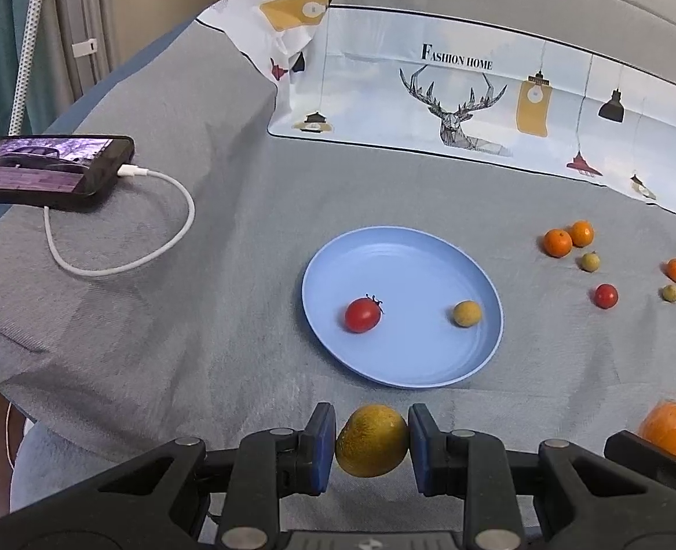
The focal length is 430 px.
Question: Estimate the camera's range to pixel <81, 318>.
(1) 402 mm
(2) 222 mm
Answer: 2

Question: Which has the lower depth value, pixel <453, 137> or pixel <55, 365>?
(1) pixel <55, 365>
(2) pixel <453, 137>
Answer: 1

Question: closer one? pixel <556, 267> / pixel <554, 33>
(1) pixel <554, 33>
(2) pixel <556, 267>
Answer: 2

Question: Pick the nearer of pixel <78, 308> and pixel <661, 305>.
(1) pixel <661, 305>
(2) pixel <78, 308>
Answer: 2

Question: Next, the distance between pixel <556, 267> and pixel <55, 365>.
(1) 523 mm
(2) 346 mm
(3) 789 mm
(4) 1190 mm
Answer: 1

